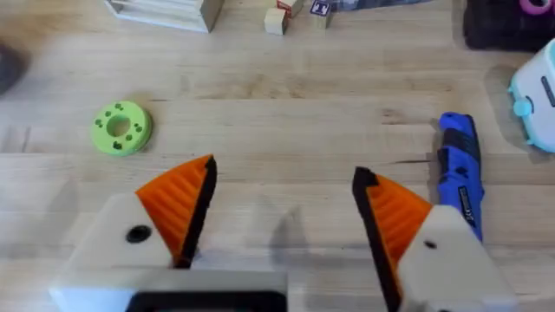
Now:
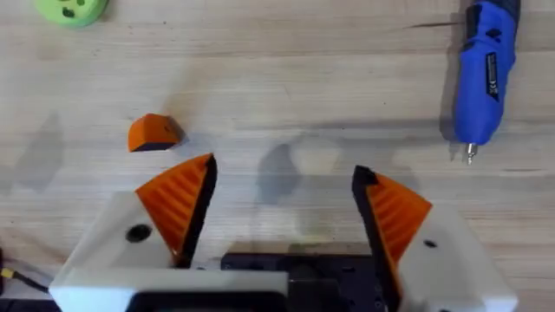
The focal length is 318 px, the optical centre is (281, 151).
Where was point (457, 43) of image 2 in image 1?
[434, 177]
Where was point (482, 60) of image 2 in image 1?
[456, 191]
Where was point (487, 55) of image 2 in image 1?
[459, 188]
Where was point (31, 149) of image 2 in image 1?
[55, 260]
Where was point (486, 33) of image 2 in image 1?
[456, 170]
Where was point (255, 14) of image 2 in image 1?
[267, 150]
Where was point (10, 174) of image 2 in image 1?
[29, 285]
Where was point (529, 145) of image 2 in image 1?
[515, 268]
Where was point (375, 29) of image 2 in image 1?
[365, 164]
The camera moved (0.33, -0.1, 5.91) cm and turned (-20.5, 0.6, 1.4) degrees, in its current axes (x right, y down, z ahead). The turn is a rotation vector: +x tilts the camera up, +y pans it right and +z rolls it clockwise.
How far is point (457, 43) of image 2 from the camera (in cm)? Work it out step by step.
Match in image 1: (434, 177)
Lens distortion: small
Without the rotation = (434, 177) rotated by (20.5, -0.6, -1.4) degrees = (435, 57)
Shift in x = 435 - 457 = -22 px
Pixels from centre = 435 - 281 = 154 px
Depth = (focal length * move right - pixels from centre * move ahead) / shift = (318 * 0.33 - 154 * 5.91) / (-22) = (104.94 - 910.14) / (-22) = -805.2 / (-22) = 36.6 cm
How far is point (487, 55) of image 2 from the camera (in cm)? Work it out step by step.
Match in image 1: (459, 188)
Lens distortion: small
Without the rotation = (459, 188) rotated by (20.5, -0.6, -1.4) degrees = (459, 68)
Shift in x = 459 - 487 = -28 px
Pixels from centre = 459 - 281 = 178 px
Depth = (focal length * move right - pixels from centre * move ahead) / shift = (318 * 0.33 - 178 * 5.91) / (-28) = (104.94 - 1051.98) / (-28) = -947.04 / (-28) = 33.8 cm
